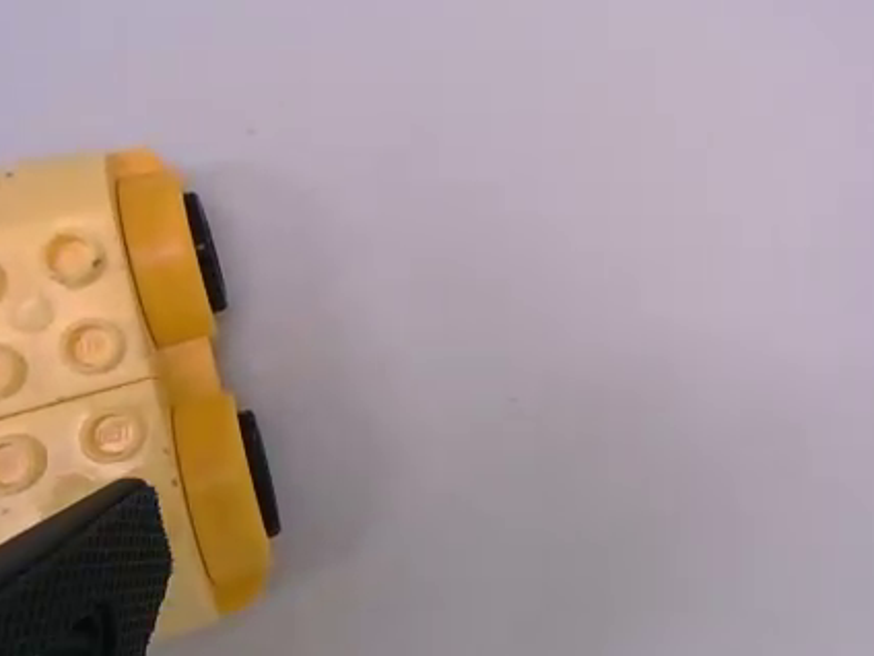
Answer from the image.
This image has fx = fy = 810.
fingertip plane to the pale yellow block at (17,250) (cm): 5
